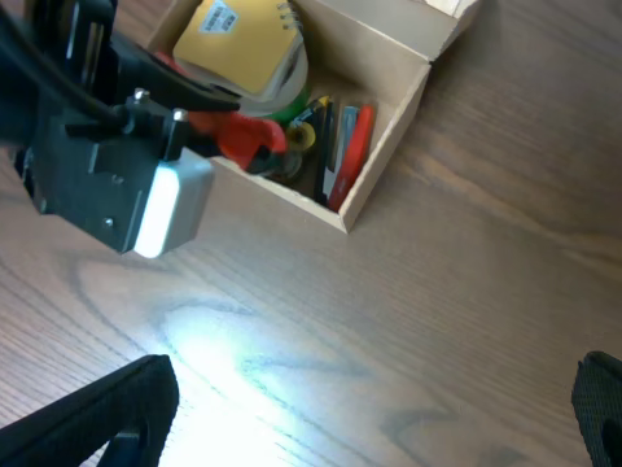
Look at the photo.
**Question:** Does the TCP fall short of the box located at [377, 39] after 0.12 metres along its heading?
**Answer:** Yes

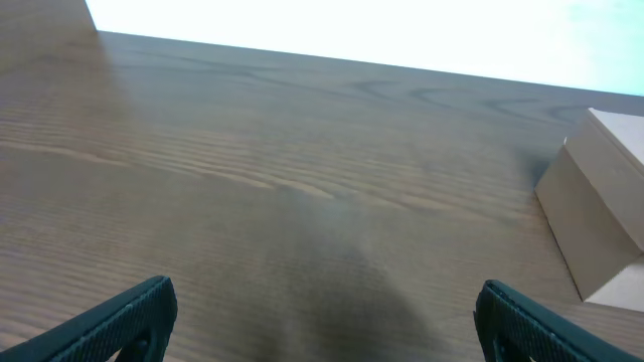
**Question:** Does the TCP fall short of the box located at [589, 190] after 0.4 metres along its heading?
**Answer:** No

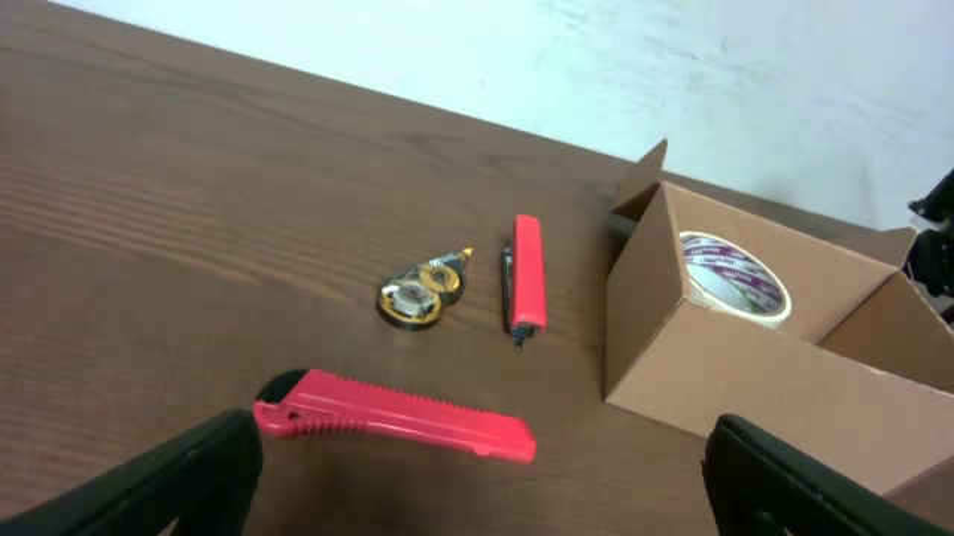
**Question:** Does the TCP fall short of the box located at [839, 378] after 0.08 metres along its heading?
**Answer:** Yes

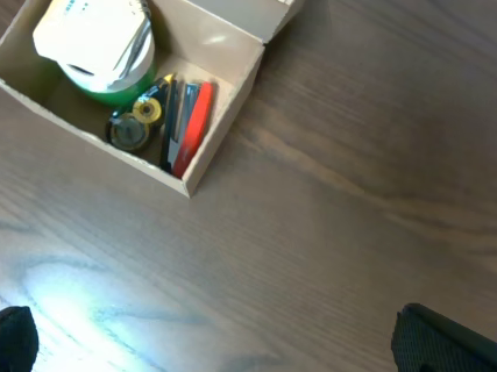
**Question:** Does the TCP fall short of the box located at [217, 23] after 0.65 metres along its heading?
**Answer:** No

